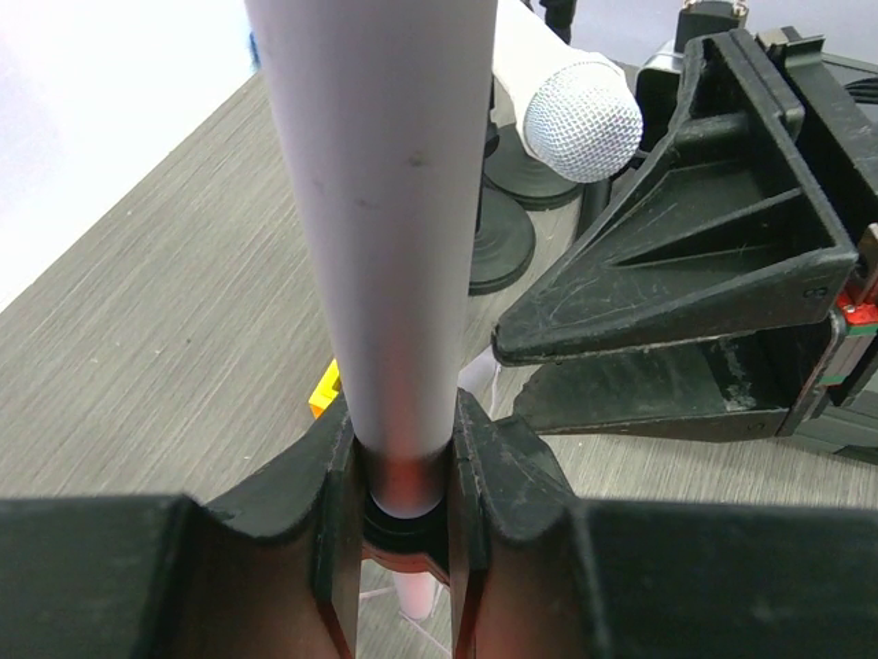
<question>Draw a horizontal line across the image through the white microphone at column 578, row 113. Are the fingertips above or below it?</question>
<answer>Below</answer>
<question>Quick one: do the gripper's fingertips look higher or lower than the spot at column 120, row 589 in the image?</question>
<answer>Higher</answer>
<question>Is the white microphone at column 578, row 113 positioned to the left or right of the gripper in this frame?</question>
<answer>Right</answer>
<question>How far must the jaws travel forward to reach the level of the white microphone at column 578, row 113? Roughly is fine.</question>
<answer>15 cm</answer>
